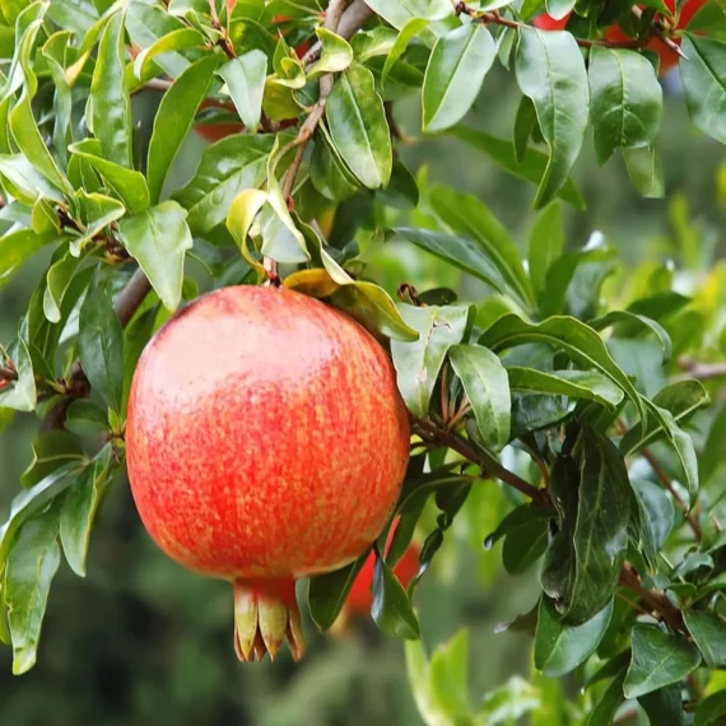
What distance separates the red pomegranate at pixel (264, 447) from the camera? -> 56.4 centimeters
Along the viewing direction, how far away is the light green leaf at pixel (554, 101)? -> 61.1 centimeters
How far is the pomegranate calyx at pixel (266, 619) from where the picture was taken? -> 60.7 centimeters
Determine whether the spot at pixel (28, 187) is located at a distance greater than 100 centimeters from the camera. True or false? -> False
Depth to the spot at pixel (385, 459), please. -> 58.6 centimeters
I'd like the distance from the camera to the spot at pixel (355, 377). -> 58.5 centimeters
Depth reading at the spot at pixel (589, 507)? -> 64.8 centimeters
